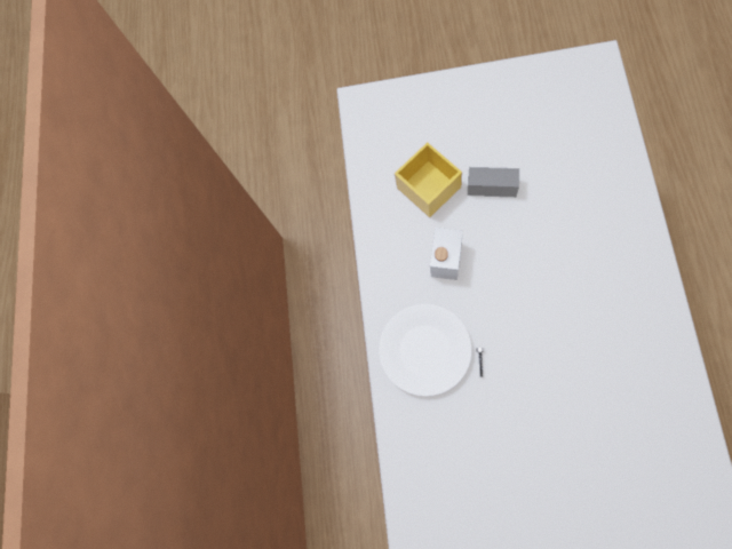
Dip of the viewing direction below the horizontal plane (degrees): 73
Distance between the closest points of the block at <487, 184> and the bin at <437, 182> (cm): 1.1
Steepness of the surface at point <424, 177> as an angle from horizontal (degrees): 0
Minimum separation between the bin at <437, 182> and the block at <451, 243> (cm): 4.7
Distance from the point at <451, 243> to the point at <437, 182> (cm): 16.8
